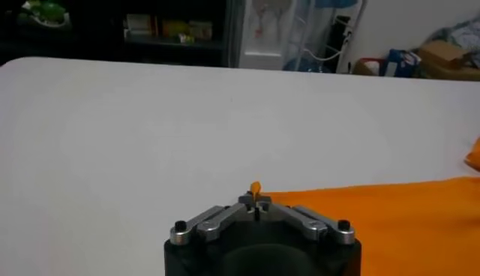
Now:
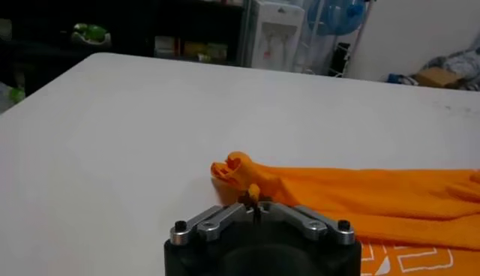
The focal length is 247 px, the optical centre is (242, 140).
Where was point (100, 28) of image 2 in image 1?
[57, 6]
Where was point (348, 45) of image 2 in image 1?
[348, 18]
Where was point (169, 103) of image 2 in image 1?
[124, 159]
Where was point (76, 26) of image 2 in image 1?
[25, 5]
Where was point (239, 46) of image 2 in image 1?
[226, 23]
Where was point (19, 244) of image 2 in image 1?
out of view
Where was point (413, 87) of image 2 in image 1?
[455, 83]
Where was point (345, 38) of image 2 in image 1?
[344, 11]
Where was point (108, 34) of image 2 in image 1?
[67, 15]
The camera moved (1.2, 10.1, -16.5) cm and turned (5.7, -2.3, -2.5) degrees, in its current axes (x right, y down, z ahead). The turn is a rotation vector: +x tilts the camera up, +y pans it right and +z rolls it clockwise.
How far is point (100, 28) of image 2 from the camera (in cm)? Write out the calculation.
Same point in image 1: (57, 6)
Lens distortion: small
Corrected for the turn = (57, 6) rotated by (-5.7, 2.3, 2.5) degrees = (85, 32)
Shift in x = 85 - 100 = -15 px
Pixels from centre = 85 - 242 = -157 px
Depth = (focal length * move right - pixels from centre * move ahead) / shift = (247 * 1.2 - (-157) * (-16.5)) / (-15) = (296.4 - 2590.5) / (-15) = -2294.1 / (-15) = 152.9 cm
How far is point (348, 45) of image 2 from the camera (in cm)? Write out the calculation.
Same point in image 1: (348, 18)
Lens distortion: small
Corrected for the turn = (348, 18) rotated by (-5.7, 2.3, 2.5) degrees = (360, 50)
Shift in x = 360 - 348 = 12 px
Pixels from centre = 360 - 242 = 118 px
Depth = (focal length * move right - pixels from centre * move ahead) / shift = (247 * 1.2 - 118 * (-16.5)) / 12 = (296.4 - (-1947)) / 12 = 2243.4 / 12 = 187.0 cm
